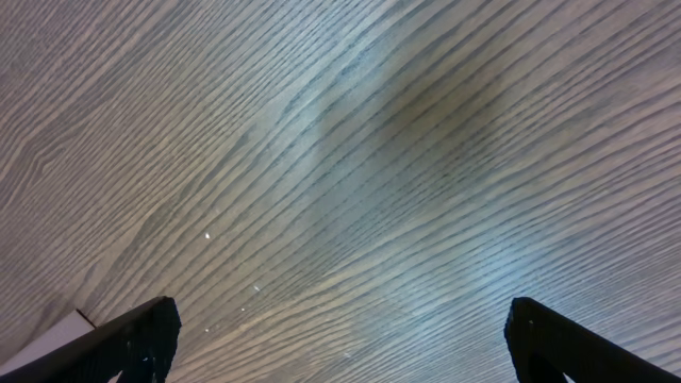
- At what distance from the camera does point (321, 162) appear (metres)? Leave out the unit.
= 0.24
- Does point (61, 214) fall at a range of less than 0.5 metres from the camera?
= yes
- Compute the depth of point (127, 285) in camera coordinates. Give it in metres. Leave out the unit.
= 0.30
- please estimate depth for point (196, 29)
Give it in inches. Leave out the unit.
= 9
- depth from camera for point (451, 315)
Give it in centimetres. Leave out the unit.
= 27
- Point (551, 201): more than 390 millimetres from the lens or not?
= no
